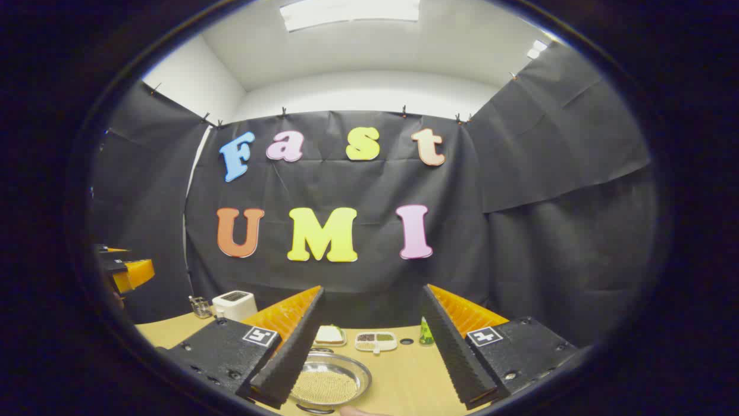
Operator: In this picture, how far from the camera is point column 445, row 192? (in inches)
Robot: 39.9
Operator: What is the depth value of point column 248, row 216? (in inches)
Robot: 34.7
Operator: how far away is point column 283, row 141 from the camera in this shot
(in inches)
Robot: 40.6
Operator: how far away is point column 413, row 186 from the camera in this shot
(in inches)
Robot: 41.3
